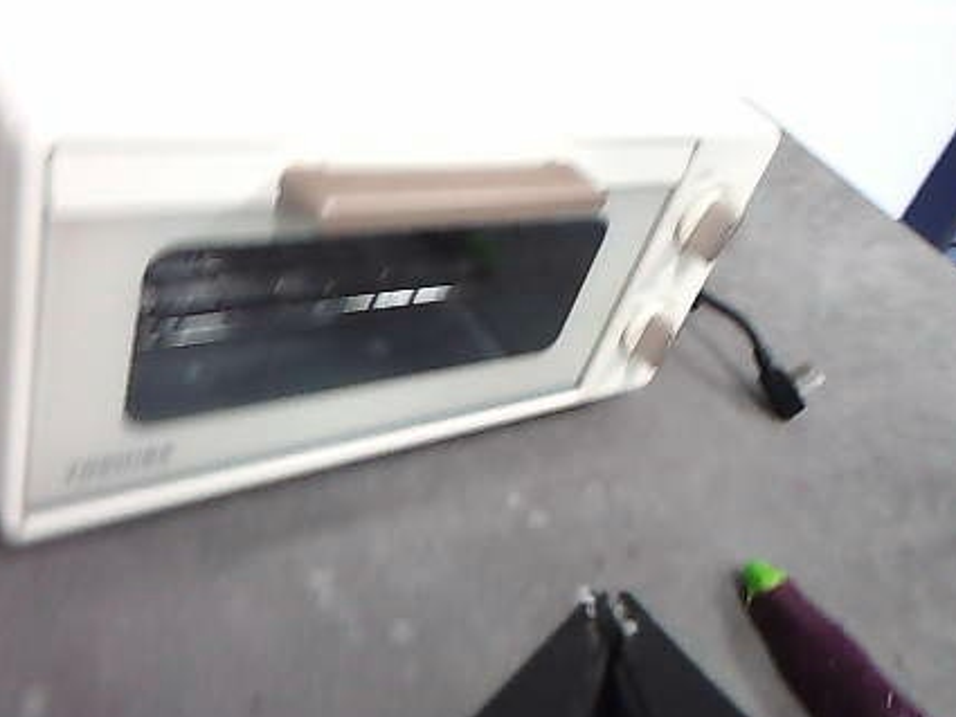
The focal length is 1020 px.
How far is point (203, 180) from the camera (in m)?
0.34
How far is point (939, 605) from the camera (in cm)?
62.8
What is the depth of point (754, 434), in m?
0.69
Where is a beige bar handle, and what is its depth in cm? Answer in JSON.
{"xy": [349, 201], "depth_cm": 34.8}
